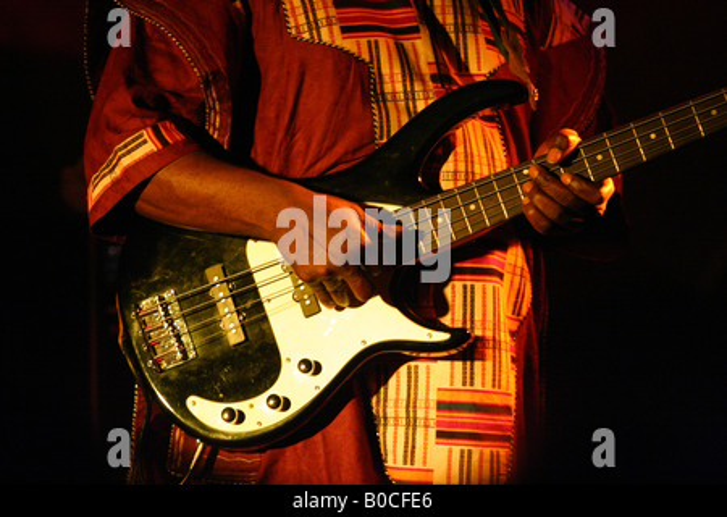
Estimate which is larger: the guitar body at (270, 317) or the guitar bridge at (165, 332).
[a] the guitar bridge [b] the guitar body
b

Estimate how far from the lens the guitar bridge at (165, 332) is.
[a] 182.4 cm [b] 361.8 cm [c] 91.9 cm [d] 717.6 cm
c

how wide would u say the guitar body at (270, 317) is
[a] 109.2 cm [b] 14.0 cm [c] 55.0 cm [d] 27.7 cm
d

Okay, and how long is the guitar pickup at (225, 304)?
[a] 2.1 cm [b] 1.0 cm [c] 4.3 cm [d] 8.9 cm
d

